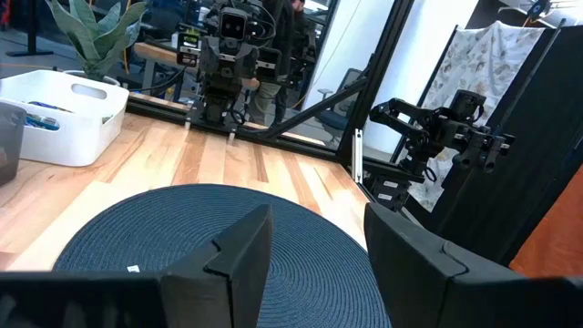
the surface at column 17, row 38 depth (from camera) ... 11.7ft.
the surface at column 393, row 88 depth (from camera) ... 12.7ft.
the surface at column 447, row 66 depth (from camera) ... 9.6ft.
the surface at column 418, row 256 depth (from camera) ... 0.2ft.
